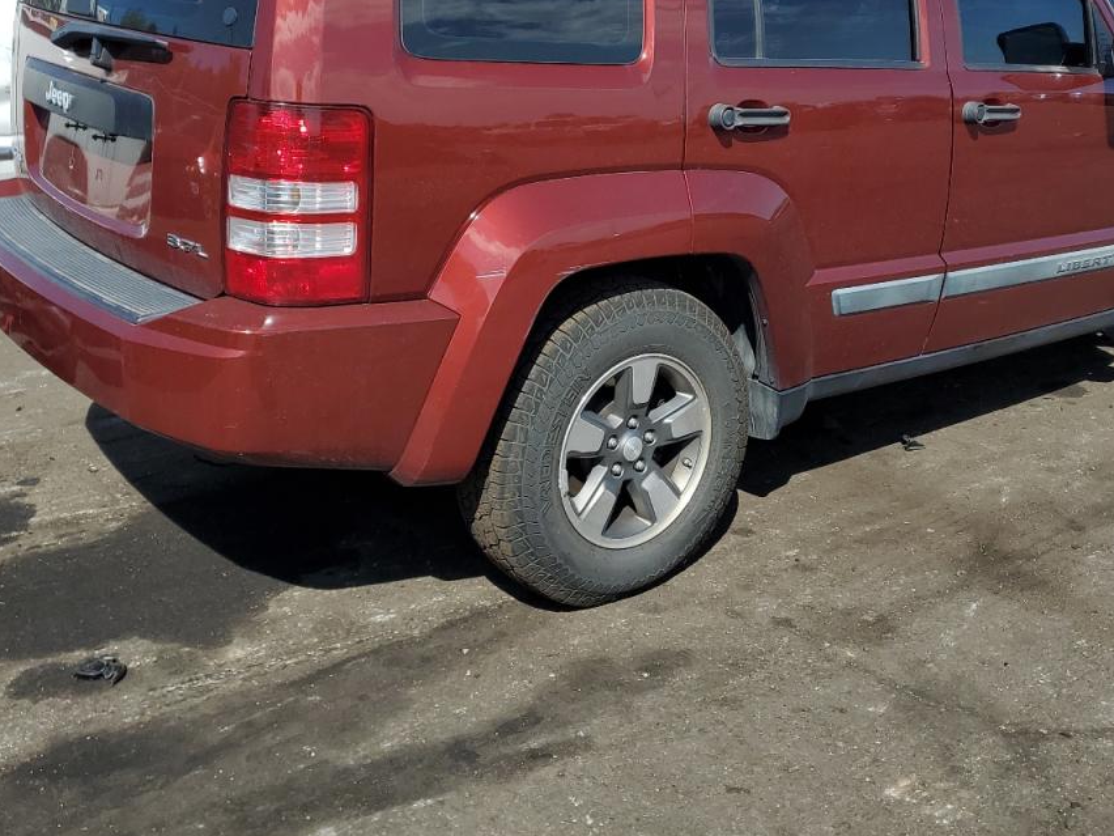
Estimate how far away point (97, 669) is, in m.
3.04
